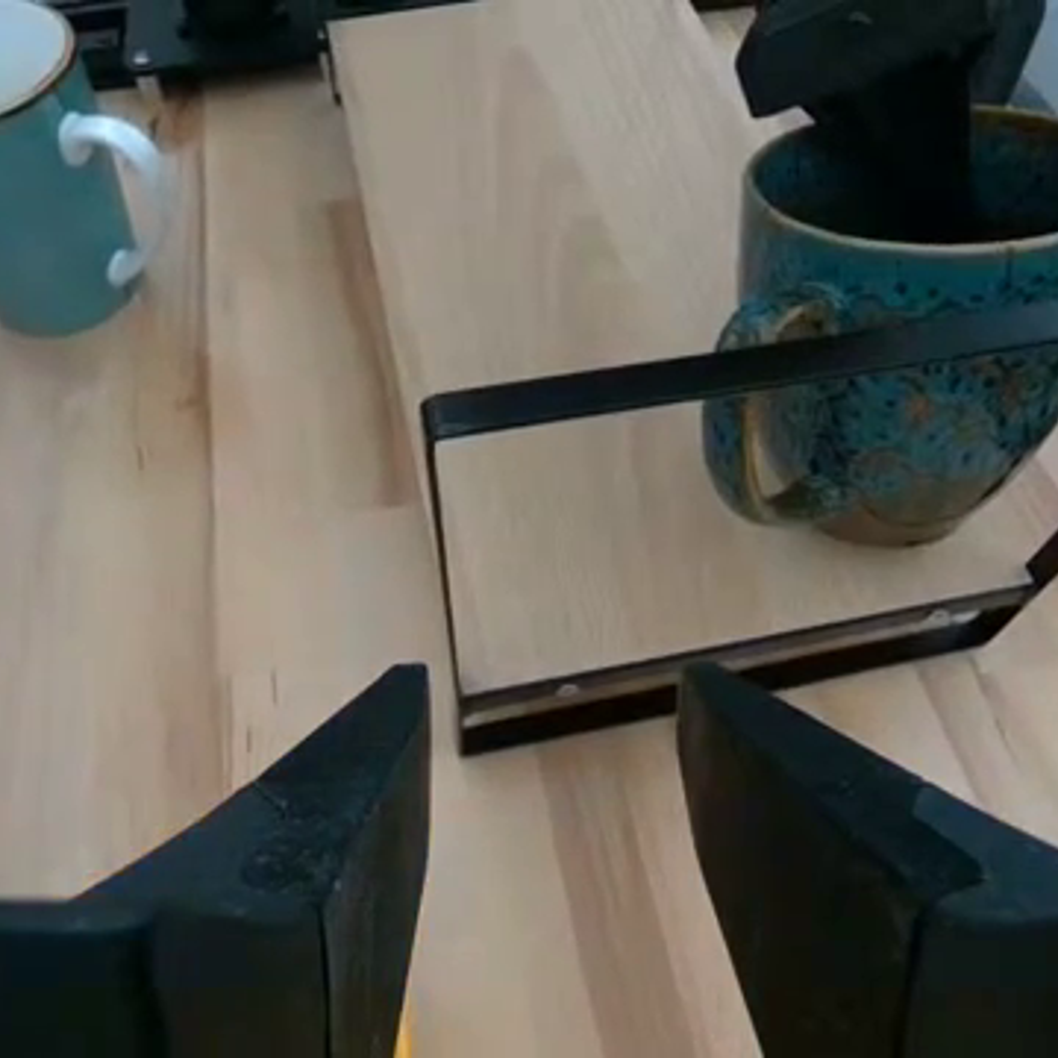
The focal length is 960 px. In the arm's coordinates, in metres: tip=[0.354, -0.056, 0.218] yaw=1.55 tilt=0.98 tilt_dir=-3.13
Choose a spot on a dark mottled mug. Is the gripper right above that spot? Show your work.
Dark mottled mug: at (850, 280)
Going straight down, the gripper lands at: (538, 1025)
Offset right in the image ≈ 0.078 m
Offset up in the image ≈ 0.141 m
Image right, in the arm's axes = (cos(yaw), sin(yaw)) = (cos(1.55), sin(1.55)) = (0.021, 1.000)
Image up, in the arm's axes = (-sin(yaw), cos(yaw)) = (-1.000, 0.021)
Move = offset right · image right + offset up · image up = 0.078 · (0.021, 1.000) + 0.141 · (-1.000, 0.021) = (-0.139, 0.081) m
Goal = tip + move = (0.354, -0.056) + (-0.139, 0.081) = (0.215, 0.025) m
Distance to move = √((-0.139)² + 0.081²) = 0.161 m
Lined up (within 0.02 m)? 0.161 ≥ 0.02, so no
